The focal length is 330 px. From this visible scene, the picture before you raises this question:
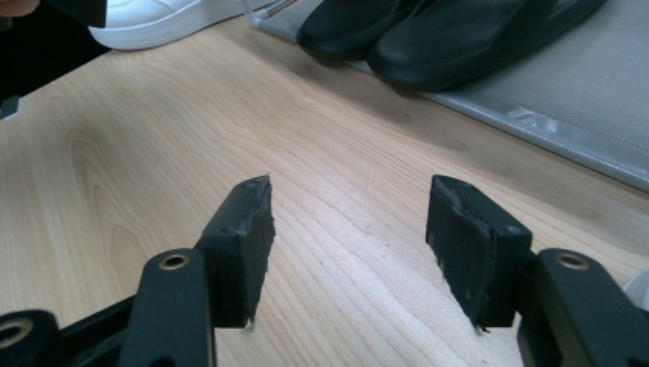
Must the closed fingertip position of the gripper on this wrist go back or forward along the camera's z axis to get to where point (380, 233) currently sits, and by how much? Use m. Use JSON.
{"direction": "forward", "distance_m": 0.094}

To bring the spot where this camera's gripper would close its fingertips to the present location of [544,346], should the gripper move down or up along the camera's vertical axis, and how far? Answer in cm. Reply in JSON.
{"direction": "down", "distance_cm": 2.5}

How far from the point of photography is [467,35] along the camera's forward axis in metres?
0.252

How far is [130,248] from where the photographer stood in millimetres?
239

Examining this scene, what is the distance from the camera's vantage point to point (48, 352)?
54 millimetres

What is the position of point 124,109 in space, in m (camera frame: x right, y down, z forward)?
(-0.216, -0.080, 0.358)

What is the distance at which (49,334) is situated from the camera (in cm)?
5.4

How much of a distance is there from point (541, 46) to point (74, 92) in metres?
0.508

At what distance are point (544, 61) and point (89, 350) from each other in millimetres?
325

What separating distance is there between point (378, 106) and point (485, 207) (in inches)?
8.28

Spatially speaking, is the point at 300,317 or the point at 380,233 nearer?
the point at 300,317

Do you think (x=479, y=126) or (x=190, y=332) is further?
(x=479, y=126)

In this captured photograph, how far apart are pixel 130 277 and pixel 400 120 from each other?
0.741ft

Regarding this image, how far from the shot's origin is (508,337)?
0.517 ft

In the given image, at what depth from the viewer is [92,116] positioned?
1.192ft

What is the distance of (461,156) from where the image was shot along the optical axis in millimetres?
229

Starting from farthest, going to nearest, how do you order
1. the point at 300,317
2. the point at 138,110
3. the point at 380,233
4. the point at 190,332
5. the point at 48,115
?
the point at 48,115, the point at 138,110, the point at 380,233, the point at 300,317, the point at 190,332

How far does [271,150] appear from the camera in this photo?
0.890 feet

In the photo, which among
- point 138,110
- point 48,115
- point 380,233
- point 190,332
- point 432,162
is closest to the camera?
point 190,332

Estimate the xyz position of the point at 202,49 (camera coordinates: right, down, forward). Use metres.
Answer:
(-0.149, -0.165, 0.408)

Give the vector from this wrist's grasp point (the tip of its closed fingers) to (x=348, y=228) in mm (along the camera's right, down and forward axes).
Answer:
(7, 22, 100)

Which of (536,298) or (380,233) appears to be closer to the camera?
(536,298)

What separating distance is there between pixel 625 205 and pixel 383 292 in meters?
0.144

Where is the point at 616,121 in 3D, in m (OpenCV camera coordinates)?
(0.191, -0.040, 0.215)

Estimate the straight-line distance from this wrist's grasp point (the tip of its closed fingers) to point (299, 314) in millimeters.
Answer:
102

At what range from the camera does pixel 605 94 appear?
0.231 m

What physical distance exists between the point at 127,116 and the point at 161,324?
1.176 ft
